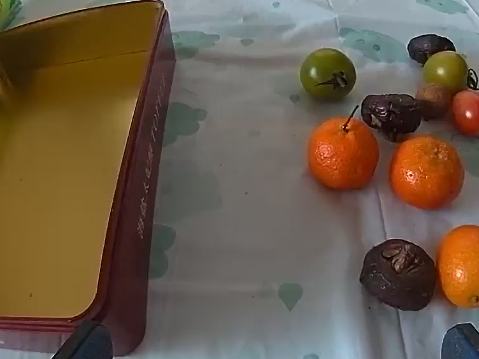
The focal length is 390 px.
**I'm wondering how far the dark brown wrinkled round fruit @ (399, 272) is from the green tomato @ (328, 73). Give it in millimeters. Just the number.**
132

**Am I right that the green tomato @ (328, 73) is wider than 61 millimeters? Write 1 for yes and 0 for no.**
0

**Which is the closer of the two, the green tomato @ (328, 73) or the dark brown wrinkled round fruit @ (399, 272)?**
dark brown wrinkled round fruit

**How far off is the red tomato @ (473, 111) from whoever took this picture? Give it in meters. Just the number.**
0.227

